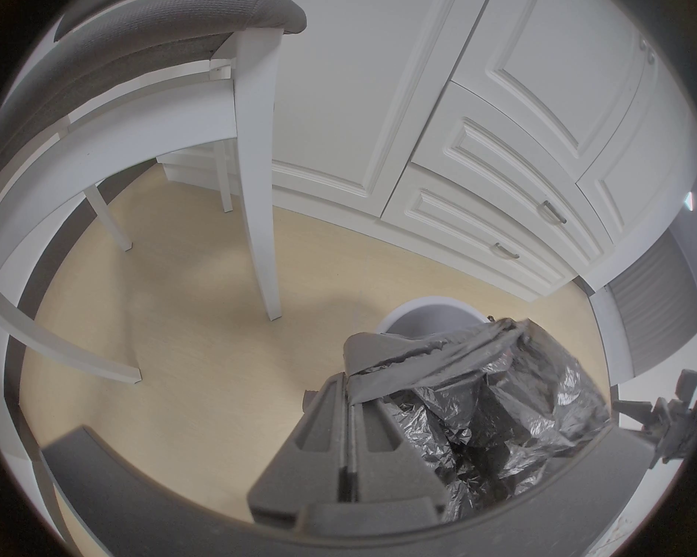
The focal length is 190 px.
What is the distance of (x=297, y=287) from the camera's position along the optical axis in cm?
43.9

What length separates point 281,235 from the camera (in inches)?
19.99

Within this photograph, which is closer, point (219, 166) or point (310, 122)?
point (310, 122)

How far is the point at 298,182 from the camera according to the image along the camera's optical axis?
1.528 feet

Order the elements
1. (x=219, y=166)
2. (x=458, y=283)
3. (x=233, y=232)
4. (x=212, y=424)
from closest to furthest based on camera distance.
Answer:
(x=212, y=424) → (x=219, y=166) → (x=233, y=232) → (x=458, y=283)

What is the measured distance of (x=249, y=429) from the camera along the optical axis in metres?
0.263

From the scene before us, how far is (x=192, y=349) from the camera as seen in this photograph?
302 mm

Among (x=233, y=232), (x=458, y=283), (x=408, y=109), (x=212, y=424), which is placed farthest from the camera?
(x=458, y=283)

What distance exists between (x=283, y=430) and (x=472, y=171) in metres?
0.639

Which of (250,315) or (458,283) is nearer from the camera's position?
(250,315)

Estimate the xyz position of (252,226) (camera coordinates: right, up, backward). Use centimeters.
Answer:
(-9.2, 5.0, -16.9)

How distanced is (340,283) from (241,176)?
370 mm

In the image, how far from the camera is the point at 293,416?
29.8 centimetres

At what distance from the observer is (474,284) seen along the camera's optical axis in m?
0.612

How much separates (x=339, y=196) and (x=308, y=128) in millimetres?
183

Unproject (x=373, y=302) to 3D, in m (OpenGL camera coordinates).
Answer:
(0.063, -0.058, -0.472)

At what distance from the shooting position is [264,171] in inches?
5.11

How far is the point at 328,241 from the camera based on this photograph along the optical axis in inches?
21.17

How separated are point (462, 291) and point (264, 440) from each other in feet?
2.169

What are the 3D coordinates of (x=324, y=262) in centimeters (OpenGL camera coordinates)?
(-6.3, 4.1, -49.7)

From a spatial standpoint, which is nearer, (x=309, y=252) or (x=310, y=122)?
(x=310, y=122)

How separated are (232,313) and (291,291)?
141 millimetres

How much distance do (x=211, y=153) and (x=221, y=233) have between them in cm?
23.9
